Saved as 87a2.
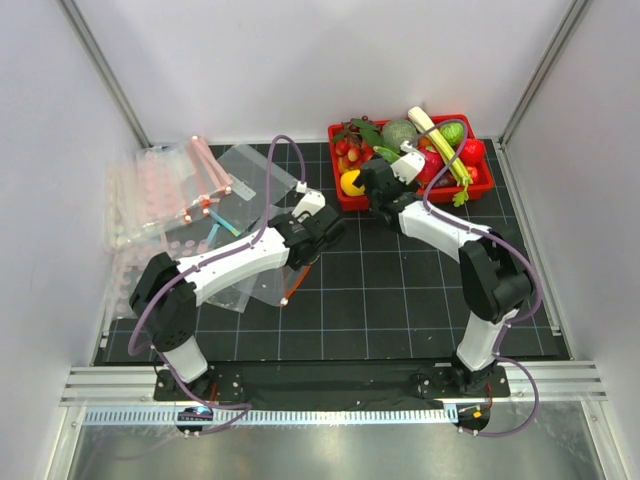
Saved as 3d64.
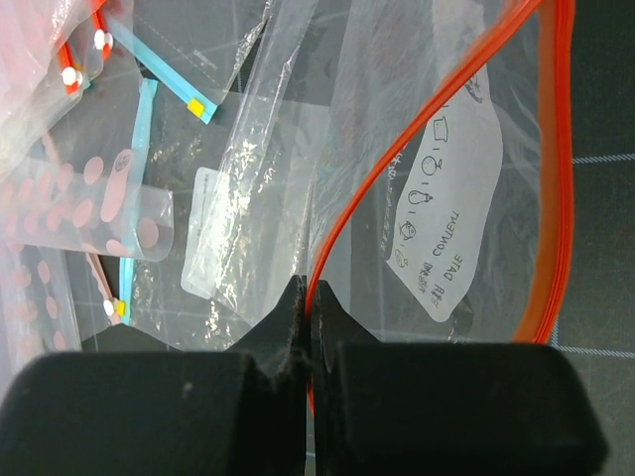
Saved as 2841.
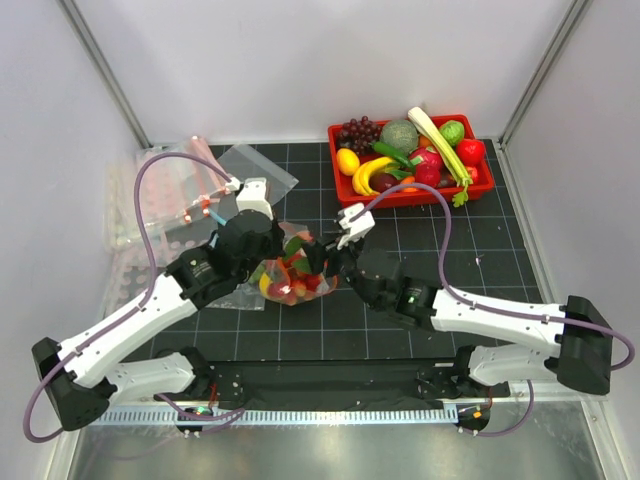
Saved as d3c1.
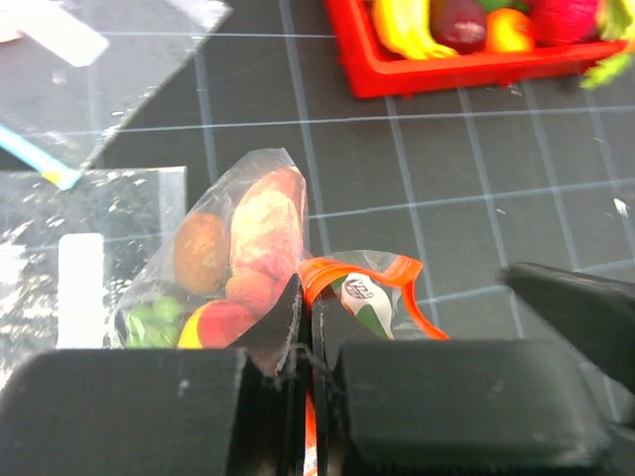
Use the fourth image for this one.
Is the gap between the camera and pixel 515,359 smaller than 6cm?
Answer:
Yes.
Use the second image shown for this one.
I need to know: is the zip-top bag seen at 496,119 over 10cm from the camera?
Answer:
Yes.
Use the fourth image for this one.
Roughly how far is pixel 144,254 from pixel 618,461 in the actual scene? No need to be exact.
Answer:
roughly 38cm
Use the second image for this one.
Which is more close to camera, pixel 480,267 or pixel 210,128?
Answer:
Pixel 480,267 is nearer the lens.
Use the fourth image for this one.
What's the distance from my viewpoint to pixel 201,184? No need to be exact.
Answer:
It's 39cm away.
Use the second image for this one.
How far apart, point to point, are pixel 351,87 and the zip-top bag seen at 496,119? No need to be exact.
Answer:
Roughly 9cm in a straight line.
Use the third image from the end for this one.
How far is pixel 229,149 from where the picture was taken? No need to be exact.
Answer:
The depth is 30cm.
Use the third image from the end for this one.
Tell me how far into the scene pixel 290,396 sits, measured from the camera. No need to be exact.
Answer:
Roughly 5cm from the viewpoint.
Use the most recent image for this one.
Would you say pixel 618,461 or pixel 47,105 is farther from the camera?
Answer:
Farther: pixel 47,105
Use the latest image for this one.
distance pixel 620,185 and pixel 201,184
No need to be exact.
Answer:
Looks like 55cm.
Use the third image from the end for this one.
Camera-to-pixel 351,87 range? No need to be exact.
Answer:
Approximately 25cm.
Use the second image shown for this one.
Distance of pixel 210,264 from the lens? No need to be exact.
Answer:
Approximately 32cm.
